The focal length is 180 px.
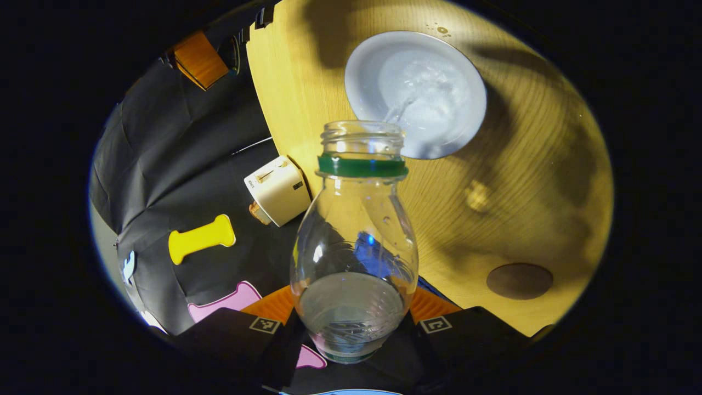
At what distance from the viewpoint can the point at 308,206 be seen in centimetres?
52.6

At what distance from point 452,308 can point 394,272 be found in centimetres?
5.1

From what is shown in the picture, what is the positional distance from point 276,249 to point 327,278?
434 millimetres

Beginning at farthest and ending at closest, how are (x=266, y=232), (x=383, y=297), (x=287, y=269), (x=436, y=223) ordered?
(x=266, y=232), (x=287, y=269), (x=436, y=223), (x=383, y=297)

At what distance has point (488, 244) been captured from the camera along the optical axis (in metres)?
0.14

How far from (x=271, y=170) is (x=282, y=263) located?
0.28 meters

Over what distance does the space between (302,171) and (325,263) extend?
411 millimetres

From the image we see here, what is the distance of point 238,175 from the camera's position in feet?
2.14

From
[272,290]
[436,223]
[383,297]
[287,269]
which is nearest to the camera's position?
[383,297]

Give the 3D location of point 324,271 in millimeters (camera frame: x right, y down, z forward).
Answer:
(-11, 34, 67)

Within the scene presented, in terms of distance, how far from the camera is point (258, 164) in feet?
2.23

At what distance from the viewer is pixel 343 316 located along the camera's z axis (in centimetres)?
6.2

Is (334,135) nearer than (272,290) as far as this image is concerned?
Yes

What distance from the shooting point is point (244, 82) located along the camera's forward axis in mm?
472

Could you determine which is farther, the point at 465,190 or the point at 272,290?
the point at 272,290

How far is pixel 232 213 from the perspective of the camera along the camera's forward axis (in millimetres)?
509

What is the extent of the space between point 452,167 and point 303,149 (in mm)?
304

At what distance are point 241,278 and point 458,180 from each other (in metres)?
0.50

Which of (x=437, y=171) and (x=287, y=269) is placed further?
(x=287, y=269)

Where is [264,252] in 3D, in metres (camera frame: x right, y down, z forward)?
(-0.238, 0.165, 0.420)

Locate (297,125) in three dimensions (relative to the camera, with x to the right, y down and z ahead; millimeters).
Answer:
(-102, -161, 299)

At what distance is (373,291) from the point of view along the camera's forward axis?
0.213 feet

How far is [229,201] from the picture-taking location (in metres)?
0.55
